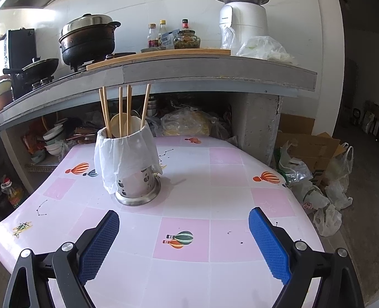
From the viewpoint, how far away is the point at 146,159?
0.33m

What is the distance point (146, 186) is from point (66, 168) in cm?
36.3

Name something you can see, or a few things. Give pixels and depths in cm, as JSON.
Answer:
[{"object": "bag-wrapped metal holder", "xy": [136, 184], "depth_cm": 34.3}]

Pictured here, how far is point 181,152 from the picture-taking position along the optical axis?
0.55 meters

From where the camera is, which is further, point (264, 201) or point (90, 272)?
point (264, 201)

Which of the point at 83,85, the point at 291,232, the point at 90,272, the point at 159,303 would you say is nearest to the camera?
the point at 90,272

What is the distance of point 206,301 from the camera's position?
18.1cm

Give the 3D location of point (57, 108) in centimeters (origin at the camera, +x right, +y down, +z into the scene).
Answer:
(-52.9, -19.5, 51.7)

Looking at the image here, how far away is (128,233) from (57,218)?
20.6 centimetres

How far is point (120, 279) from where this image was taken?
8.17 inches

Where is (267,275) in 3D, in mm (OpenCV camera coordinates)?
(133, 197, 207)

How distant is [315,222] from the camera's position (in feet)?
2.50

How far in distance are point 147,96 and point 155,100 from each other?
64.4 centimetres

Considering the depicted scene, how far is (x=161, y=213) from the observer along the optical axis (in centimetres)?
34.0

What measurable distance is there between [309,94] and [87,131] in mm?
1424

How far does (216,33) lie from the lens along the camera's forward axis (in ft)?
2.61

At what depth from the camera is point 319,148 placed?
2.550 feet
